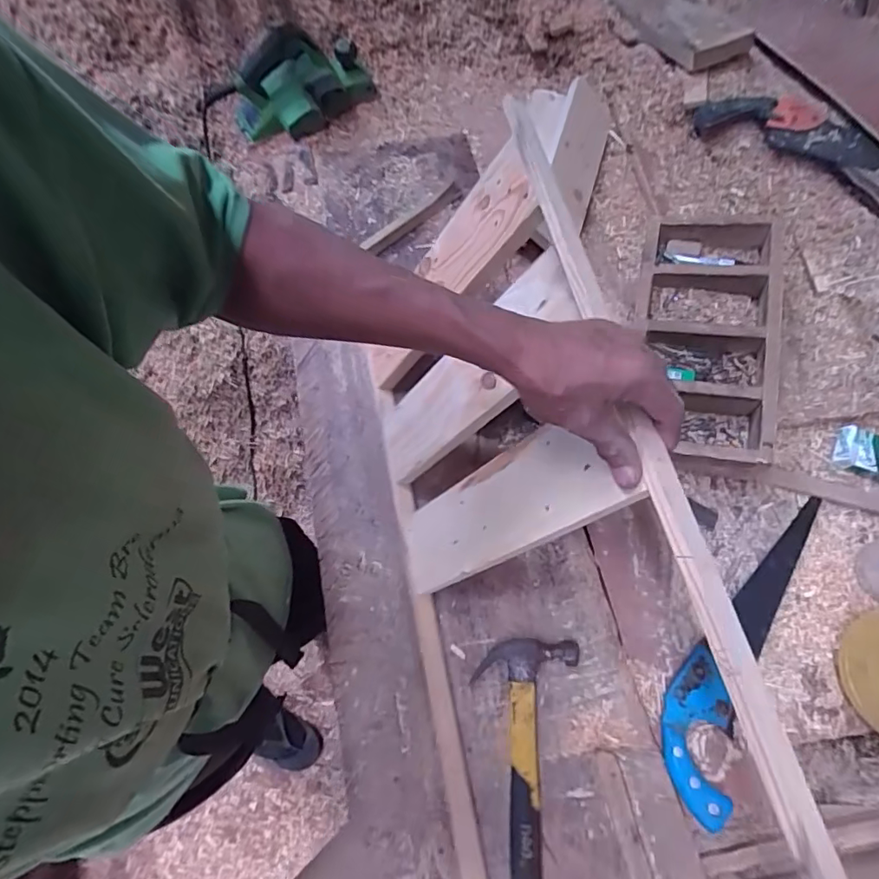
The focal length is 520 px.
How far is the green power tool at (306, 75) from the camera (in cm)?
89.2
